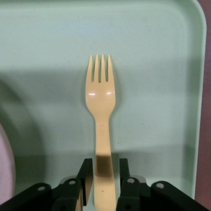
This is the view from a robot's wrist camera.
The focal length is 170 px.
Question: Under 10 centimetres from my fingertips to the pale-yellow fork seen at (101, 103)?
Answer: Yes

